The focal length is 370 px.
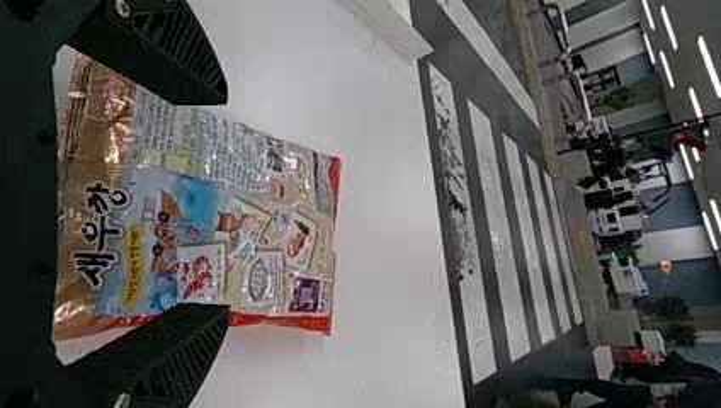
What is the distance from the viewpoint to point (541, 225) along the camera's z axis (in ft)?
14.99

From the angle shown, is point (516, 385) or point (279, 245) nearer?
point (279, 245)

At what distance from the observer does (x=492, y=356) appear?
8.303ft

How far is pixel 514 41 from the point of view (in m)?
6.06

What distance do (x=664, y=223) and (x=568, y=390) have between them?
33.845 feet

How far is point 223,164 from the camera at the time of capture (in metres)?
0.25

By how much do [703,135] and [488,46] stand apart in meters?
3.28

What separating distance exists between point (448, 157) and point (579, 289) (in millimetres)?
4311

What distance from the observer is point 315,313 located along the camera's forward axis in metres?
0.30

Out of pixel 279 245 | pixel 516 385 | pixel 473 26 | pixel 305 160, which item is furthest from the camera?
pixel 473 26

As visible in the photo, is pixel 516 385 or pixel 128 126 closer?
pixel 128 126

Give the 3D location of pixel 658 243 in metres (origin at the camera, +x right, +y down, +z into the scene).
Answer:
(8.921, 1.268, 11.161)

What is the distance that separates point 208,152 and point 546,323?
4.26 m

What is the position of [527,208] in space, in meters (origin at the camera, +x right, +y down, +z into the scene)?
(1.860, 0.067, 4.241)

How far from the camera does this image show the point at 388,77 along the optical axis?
0.59m

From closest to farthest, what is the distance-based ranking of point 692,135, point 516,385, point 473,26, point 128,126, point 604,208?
point 128,126
point 516,385
point 473,26
point 692,135
point 604,208

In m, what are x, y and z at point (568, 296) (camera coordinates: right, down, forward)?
(2.742, 1.278, 4.973)

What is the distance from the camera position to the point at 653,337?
9157 millimetres

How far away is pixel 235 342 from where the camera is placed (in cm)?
28.3

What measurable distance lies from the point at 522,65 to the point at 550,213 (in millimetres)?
2635

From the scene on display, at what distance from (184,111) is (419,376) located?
403 millimetres

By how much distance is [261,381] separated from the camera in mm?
293

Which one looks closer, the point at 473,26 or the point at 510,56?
the point at 473,26
